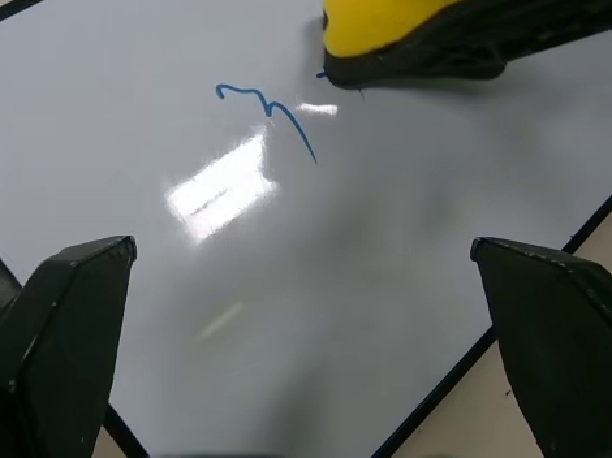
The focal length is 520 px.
How far does the eraser at pixel (393, 11) lie from the point of view of this shot? Measure in cm.
~18.1 cm

Estimate the distance from the camera to the point at (611, 184). Measure in cm.
~22.7 cm

What's the camera depth reading for the point at (124, 40)? Measure in cm.
~17.4 cm

how far is it the eraser at pixel (393, 11) to the point at (327, 266)
Measure in cm.
~9.2 cm

